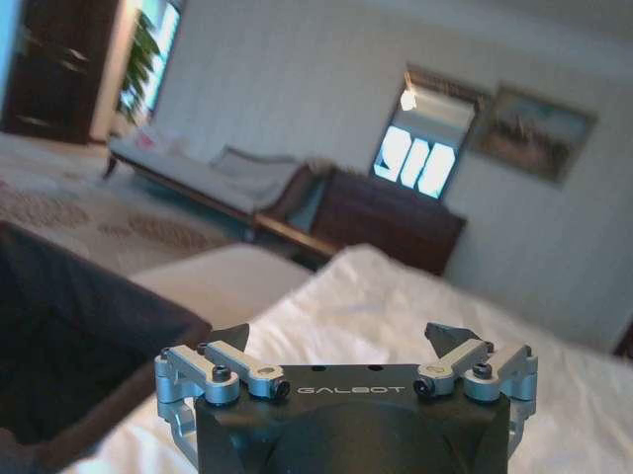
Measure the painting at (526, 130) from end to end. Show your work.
Physical size ≈ 80.2 cm
Edge pixels: (483, 114), (578, 150)
Size in the image = sqrt((578 - 483)^2 + (150 - 114)^2) = 102 px
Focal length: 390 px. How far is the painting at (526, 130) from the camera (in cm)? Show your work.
Distance from the camera = focal length * physical size / size in the image = 390 * 80.2 / 102 = 306.6 cm
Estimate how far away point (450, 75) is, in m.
3.281
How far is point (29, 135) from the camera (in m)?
3.853
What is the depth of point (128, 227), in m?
2.639
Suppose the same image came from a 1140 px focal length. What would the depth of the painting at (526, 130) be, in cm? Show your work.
Distance from the camera = focal length * physical size / size in the image = 1140 * 80.2 / 102 = 896.4 cm
